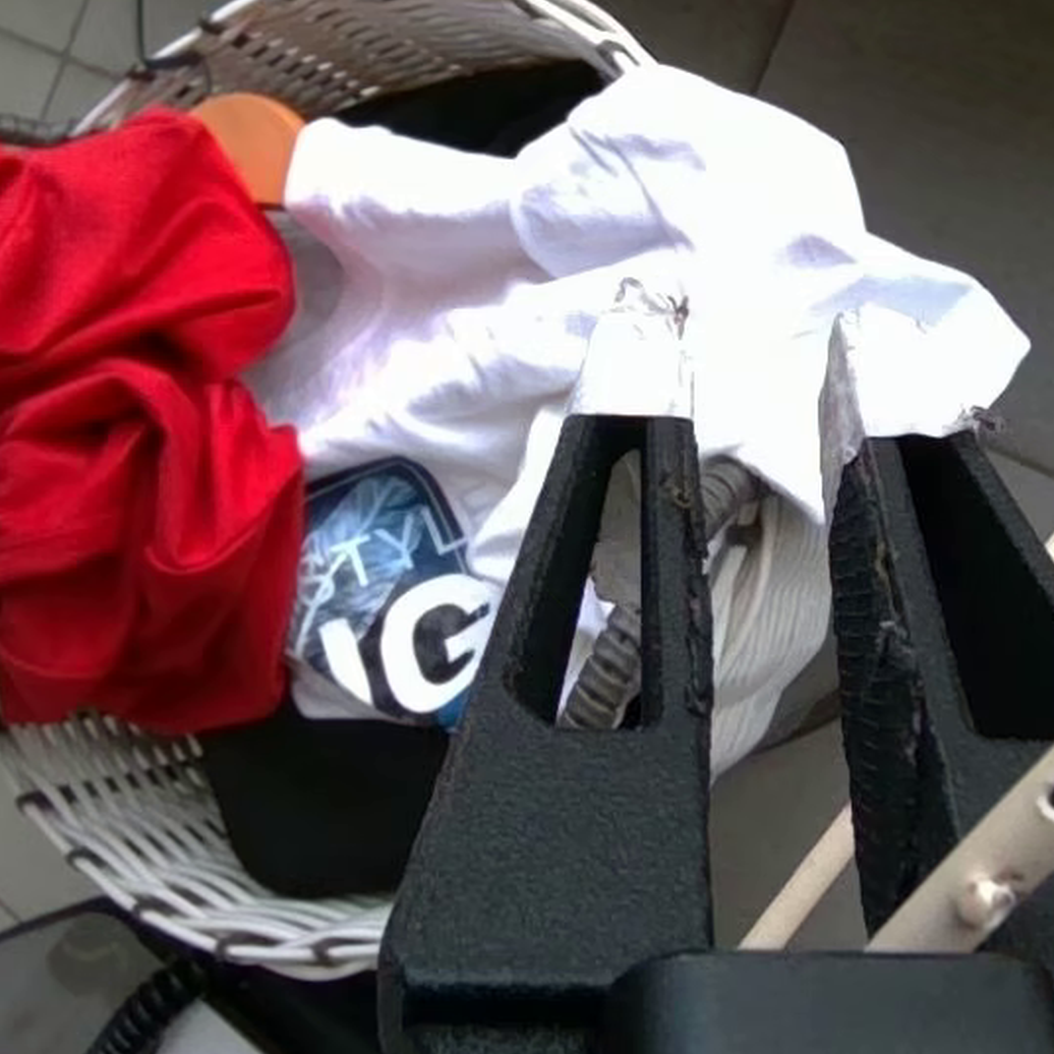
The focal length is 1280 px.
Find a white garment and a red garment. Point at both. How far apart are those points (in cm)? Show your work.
White garment: pixel (683, 193), depth ≈ 33.0 cm
Red garment: pixel (18, 325), depth ≈ 40.9 cm
Gap across the image ≈ 21.4 cm
Depth gap = 40.9 - 33.0 = 7.9 cm
Straight-line distance = sqrt(gap across the image^2 + depth gap^2) = sqrt(21.4^2 + 7.9^2) = 22.8 cm
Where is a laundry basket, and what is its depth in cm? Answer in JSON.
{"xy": [384, 26], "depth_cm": 47.8}
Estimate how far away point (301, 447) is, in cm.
41.9
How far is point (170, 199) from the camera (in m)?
0.44
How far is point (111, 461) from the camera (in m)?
0.40
